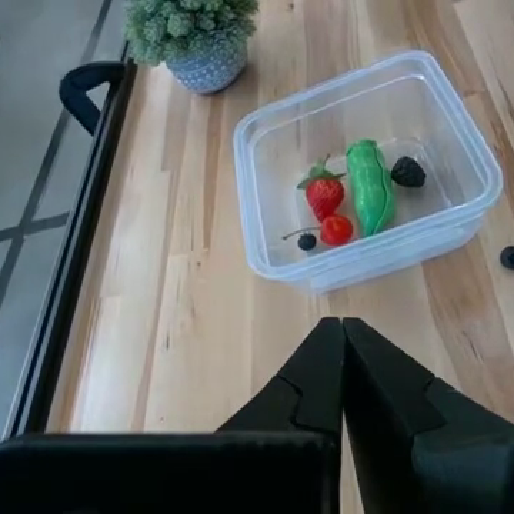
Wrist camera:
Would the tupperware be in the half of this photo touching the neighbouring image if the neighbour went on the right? Yes
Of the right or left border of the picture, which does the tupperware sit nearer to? Right
